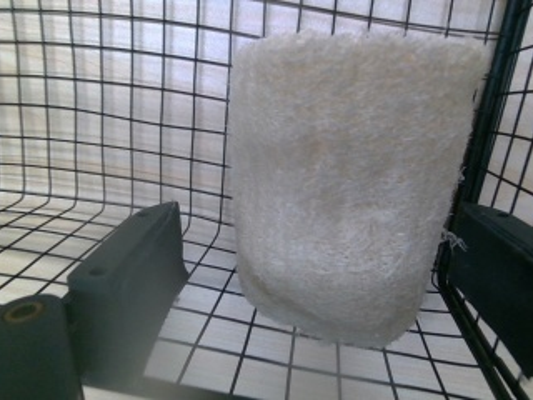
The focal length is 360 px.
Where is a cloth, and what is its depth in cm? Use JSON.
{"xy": [348, 182], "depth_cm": 8.1}
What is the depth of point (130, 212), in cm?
16.2
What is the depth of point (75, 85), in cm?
15.0
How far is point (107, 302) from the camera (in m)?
0.061
